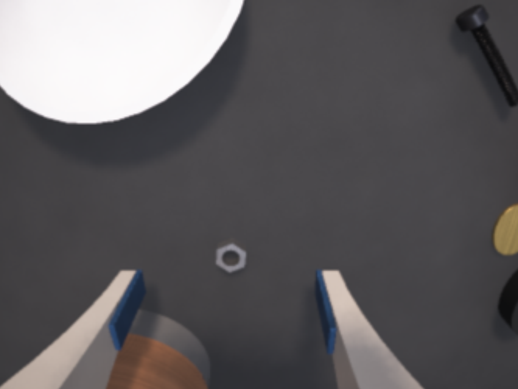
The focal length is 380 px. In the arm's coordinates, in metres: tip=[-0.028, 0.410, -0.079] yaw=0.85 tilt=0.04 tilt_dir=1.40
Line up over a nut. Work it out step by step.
Nut: pixel (229, 262)
Where the gripper would land: (230, 256)
Offset right in the picture ≈ 0.000 m
Offset up in the picture ≈ 0.000 m
Picture right, in the arm's axes = (cos(yaw), sin(yaw)) = (cos(0.85), sin(0.85)) = (0.660, 0.751)
Picture up, in the arm's axes = (-sin(yaw), cos(yaw)) = (-0.751, 0.660)
Move = offset right × picture right + offset up × picture up = 0.000 × (0.660, 0.751) + 0.000 × (-0.751, 0.660) = (0.000, 0.000) m
Target = tip + move = (-0.028, 0.410) + (0.000, 0.000) = (-0.028, 0.410) m
Length of the move = √(0.000² + 0.000²) = 0.000 m
Lined up to begin with (within 0.02 m)? 0.000 < 0.02, so yes
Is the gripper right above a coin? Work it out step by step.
Coin: pixel (514, 229)
Where the gripper would land: (230, 256)
Offset right in the picture ≈ 0.114 m
Offset up in the picture ≈ 0.007 m
Picture right, in the arm's axes = (cos(yaw), sin(yaw)) = (cos(0.85), sin(0.85)) = (0.660, 0.751)
Picture up, in the arm's axes = (-sin(yaw), cos(yaw)) = (-0.751, 0.660)
Move = offset right × picture right + offset up × picture up = 0.114 × (0.660, 0.751) + 0.007 × (-0.751, 0.660) = (0.070, 0.090) m
Target = tip + move = (-0.028, 0.410) + (0.070, 0.090) = (0.042, 0.500) m
Length of the move = √(0.070² + 0.090²) = 0.114 m
Lined up (within 0.02 m)? 0.114 ≥ 0.02, so no
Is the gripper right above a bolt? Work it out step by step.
Bolt: pixel (490, 50)
Where the gripper would land: (230, 256)
Offset right in the picture ≈ 0.086 m
Offset up in the picture ≈ 0.075 m
Picture right, in the arm's axes = (cos(yaw), sin(yaw)) = (cos(0.85), sin(0.85)) = (0.660, 0.751)
Picture up, in the arm's axes = (-sin(yaw), cos(yaw)) = (-0.751, 0.660)
Move = offset right × picture right + offset up × picture up = 0.086 × (0.660, 0.751) + 0.075 × (-0.751, 0.660) = (0.000, 0.114) m
Target = tip + move = (-0.028, 0.410) + (0.000, 0.114) = (-0.028, 0.524) m
Length of the move = √(0.000² + 0.114²) = 0.114 m
Lined up (within 0.02 m)? 0.114 ≥ 0.02, so no
